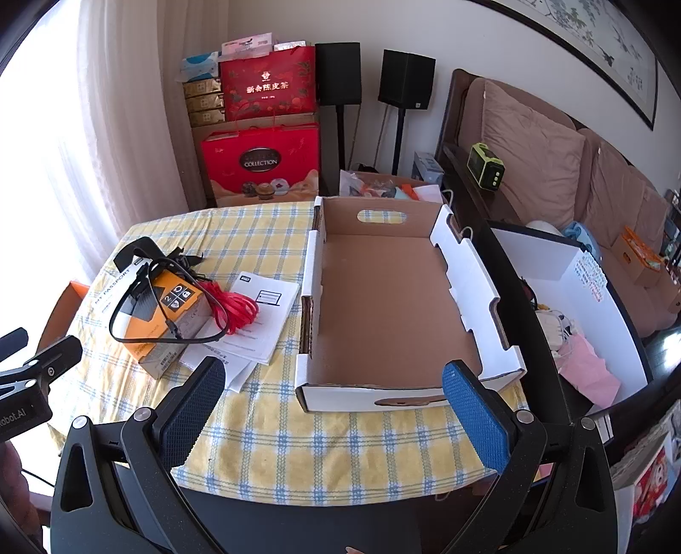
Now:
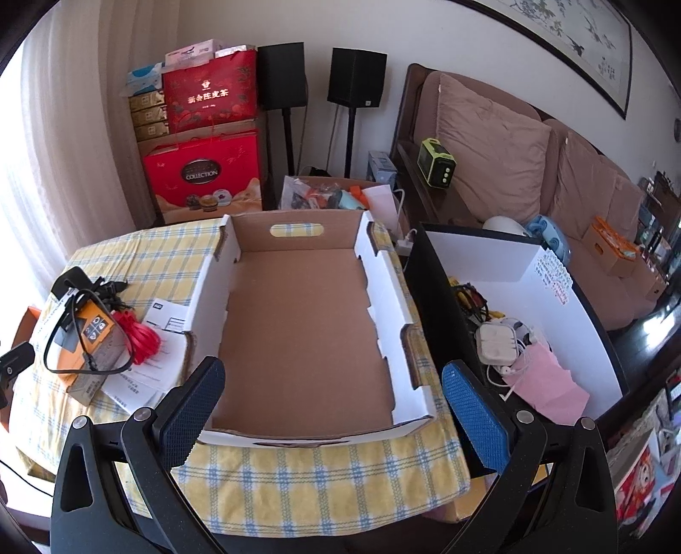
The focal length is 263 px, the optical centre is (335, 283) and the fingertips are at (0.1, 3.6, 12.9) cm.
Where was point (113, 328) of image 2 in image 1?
[200, 297]
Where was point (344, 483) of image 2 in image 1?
[443, 442]
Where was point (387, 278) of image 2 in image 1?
[473, 262]
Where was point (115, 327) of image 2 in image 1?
[202, 296]
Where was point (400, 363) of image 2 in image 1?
[489, 331]
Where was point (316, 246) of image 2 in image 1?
[396, 233]
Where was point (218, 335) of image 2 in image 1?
[318, 306]
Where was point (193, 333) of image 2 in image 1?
[312, 299]
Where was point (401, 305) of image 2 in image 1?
[489, 283]
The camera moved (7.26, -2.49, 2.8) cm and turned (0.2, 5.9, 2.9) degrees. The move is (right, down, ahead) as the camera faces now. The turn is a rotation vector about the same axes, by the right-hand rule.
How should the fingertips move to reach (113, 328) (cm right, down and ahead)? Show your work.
In image 1: (200, 297)
Lens distortion: too large to triangulate
Depth by eye ≈ 19.8 cm
Right of the camera ≈ -23.2 cm
Down from the camera ≈ 4.7 cm
Offset = (right, down, depth) - fingertips = (-23.2, 4.7, 19.8) - (0.1, 3.6, 12.9) = (-23.3, 1.1, 6.9) cm
Between the fingers? no
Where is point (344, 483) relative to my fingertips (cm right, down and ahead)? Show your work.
In image 1: (443, 442)
Lens distortion: too large to triangulate
Depth by eye ≈ 16.2 cm
Right of the camera ≈ 0.7 cm
Down from the camera ≈ 15.7 cm
Offset = (right, down, depth) - fingertips = (0.7, 15.7, 16.2) - (0.1, 3.6, 12.9) = (0.6, 12.1, 3.3) cm
Between the fingers? no
